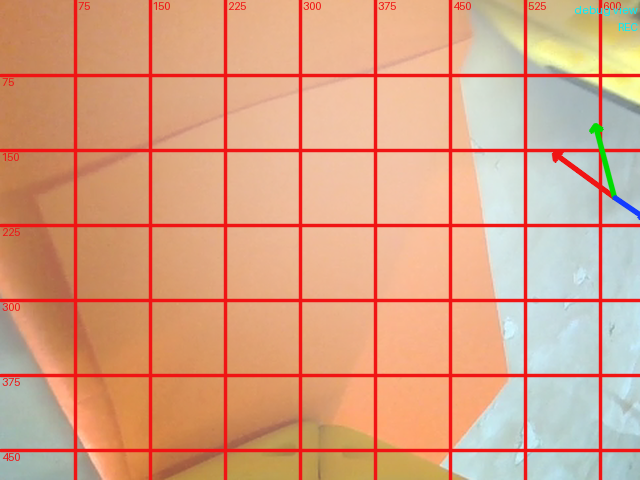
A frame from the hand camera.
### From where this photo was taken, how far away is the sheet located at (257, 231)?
79mm

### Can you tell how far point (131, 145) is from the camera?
65mm

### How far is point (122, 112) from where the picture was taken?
64mm

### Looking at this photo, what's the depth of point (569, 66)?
116mm

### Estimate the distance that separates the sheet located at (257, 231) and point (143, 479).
39mm

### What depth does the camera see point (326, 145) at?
86mm

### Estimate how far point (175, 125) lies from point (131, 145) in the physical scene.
7mm

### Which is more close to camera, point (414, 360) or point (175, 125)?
point (175, 125)

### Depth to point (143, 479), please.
71mm

